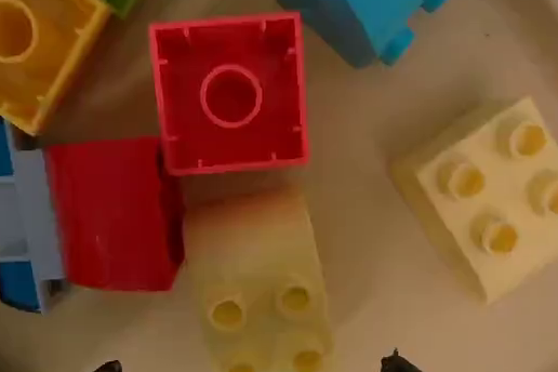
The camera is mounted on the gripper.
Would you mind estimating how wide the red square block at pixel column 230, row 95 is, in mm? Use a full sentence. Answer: The estimated width of the red square block at pixel column 230, row 95 is 32 mm.
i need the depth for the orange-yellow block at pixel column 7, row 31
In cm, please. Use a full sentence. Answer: The distance from the camera to the orange-yellow block at pixel column 7, row 31 is 9.2 cm.
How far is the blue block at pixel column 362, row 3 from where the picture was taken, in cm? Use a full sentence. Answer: In camera coordinates, the blue block at pixel column 362, row 3 has a depth of 8.7 cm.
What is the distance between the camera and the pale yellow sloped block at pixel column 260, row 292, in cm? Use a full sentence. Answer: The pale yellow sloped block at pixel column 260, row 292 is at a depth of 10.1 cm.
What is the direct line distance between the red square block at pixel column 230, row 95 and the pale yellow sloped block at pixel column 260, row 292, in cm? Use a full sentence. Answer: As the crow flies, the red square block at pixel column 230, row 95 to the pale yellow sloped block at pixel column 260, row 292 is 4.6 cm.
